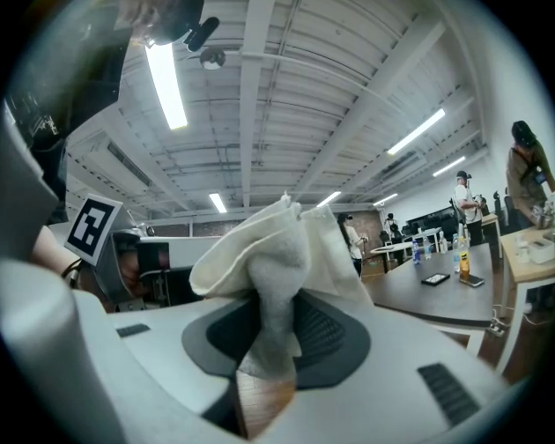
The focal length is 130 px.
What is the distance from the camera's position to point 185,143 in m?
1.76

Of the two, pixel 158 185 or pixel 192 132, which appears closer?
pixel 192 132

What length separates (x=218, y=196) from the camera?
8.914 feet

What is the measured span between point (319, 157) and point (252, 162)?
4.624ft

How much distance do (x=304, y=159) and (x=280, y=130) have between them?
0.99 m

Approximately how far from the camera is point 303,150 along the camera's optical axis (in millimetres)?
2442

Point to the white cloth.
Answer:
[266,253]

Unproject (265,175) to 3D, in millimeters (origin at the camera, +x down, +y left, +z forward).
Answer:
(-1154, 297, 3197)

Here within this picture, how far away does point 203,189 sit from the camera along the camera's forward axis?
3308 millimetres

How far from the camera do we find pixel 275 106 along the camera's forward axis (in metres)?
1.48

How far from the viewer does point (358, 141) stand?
223.2 cm

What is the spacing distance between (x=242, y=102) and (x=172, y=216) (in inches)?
168.55

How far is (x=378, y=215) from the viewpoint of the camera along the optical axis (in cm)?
512.8

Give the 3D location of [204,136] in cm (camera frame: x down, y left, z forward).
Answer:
(-137.6, 116.6, 175.2)

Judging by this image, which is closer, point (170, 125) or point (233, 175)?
point (170, 125)

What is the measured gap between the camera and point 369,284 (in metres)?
0.81

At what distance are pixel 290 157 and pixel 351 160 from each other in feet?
5.22

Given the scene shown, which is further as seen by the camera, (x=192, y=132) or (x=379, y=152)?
(x=379, y=152)
